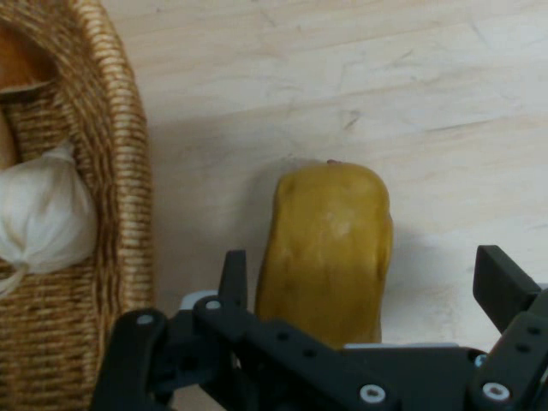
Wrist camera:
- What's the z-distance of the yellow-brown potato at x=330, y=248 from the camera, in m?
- 0.202 m
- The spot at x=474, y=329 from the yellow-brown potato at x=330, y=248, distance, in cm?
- 8.7 cm
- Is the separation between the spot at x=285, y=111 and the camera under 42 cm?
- Yes
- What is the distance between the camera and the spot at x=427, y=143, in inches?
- 9.7 in
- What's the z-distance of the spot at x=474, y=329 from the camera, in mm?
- 237 mm
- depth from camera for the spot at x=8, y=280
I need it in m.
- 0.205 m
